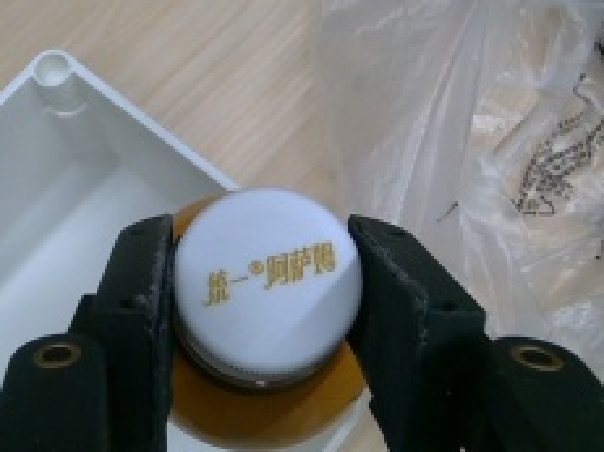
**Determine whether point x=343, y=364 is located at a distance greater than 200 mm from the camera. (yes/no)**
no

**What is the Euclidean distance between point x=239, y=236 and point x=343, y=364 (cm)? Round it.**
3 cm

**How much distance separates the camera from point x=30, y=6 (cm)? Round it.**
34 cm

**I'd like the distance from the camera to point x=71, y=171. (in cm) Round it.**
30 cm

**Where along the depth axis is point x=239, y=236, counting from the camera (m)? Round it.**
0.09 m

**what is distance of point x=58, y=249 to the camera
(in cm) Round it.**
30 cm

